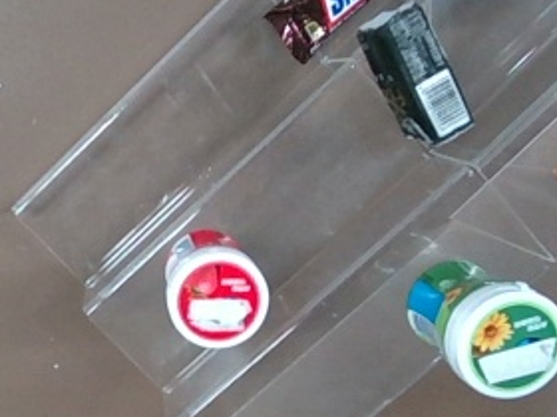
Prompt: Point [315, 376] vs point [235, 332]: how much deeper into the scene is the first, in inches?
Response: 5.6 inches

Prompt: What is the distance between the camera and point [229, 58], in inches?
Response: 21.8 inches

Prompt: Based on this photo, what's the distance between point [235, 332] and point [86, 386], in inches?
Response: 8.8 inches

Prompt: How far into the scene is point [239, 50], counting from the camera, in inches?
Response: 21.8 inches

